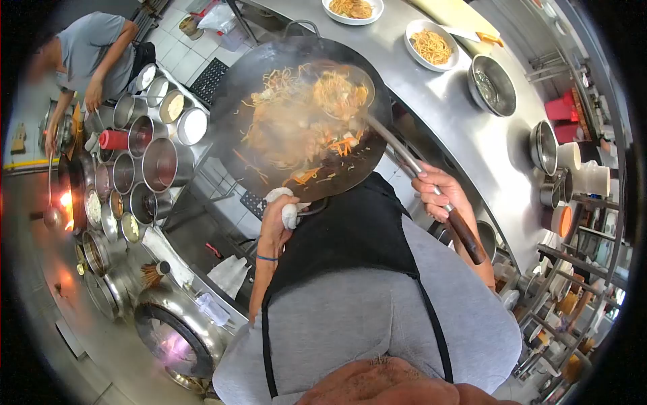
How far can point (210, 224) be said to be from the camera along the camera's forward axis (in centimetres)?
107.5

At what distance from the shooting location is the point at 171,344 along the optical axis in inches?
23.72

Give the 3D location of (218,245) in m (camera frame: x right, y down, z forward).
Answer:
(-0.495, 0.243, 0.905)

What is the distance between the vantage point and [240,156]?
0.465m

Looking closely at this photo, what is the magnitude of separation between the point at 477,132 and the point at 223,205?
157.6cm

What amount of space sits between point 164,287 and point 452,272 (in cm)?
98.9

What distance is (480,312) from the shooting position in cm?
15.7

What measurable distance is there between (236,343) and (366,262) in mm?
221

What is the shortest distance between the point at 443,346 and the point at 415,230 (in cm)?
20.1

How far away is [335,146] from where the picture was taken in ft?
1.687

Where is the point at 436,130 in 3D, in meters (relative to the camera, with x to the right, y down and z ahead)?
(0.351, -0.197, 0.539)

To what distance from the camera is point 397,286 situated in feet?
0.687

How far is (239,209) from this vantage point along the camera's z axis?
55.31 inches

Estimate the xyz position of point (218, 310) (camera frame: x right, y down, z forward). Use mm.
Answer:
(-350, 394, 571)

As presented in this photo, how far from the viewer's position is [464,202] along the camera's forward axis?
0.999ft

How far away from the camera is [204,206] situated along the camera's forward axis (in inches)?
49.85

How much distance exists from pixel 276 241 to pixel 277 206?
0.073 metres

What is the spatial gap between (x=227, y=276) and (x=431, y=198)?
756mm
